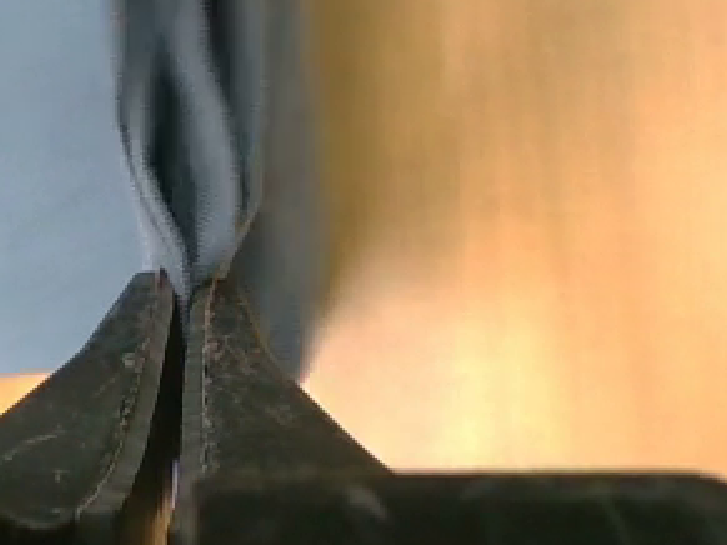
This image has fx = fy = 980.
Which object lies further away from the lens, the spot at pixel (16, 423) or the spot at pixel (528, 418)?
the spot at pixel (528, 418)
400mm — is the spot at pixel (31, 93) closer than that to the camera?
yep
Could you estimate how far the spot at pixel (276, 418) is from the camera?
90mm
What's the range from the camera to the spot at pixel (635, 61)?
216mm
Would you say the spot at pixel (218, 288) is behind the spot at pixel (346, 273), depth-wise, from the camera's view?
nope
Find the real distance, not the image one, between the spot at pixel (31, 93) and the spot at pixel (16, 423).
176mm
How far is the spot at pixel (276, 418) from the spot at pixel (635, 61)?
154mm
